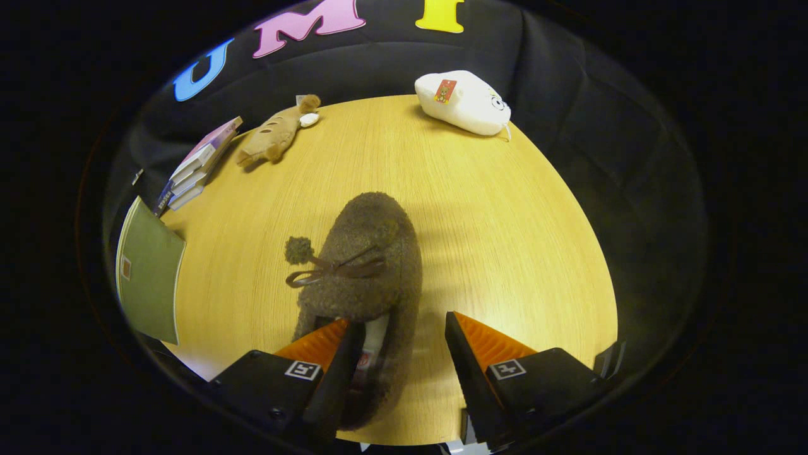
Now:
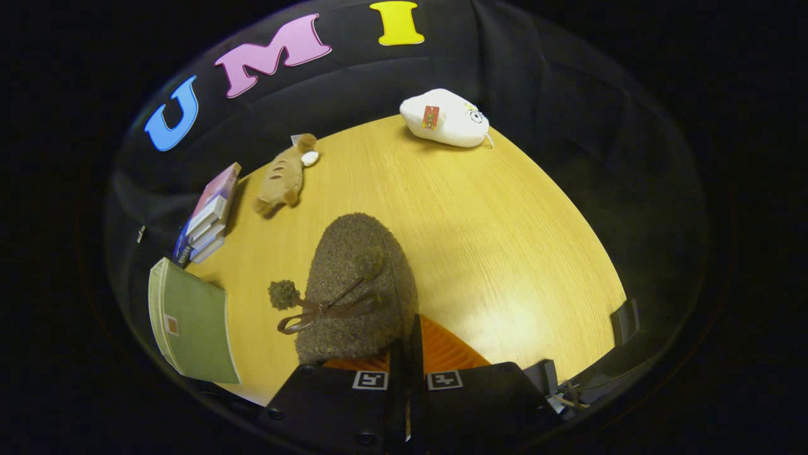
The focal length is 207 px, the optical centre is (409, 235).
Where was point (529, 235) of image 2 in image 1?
[530, 241]
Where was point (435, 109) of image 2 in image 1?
[452, 82]
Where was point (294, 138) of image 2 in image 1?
[299, 97]
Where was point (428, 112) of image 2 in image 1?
[443, 86]
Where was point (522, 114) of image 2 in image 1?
[546, 123]
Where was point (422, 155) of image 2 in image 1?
[427, 133]
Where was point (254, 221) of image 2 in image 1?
[233, 173]
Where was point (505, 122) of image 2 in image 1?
[528, 126]
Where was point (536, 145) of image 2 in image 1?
[552, 157]
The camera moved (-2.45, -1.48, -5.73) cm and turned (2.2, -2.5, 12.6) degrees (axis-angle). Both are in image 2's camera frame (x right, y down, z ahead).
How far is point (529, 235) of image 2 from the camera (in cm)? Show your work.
Same point in image 1: (530, 241)
Lens distortion: too large to triangulate
Estimated depth ~ 25.2 cm
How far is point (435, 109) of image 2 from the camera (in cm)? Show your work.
Same point in image 1: (452, 82)
Lens distortion: too large to triangulate
Estimated depth ~ 29.2 cm
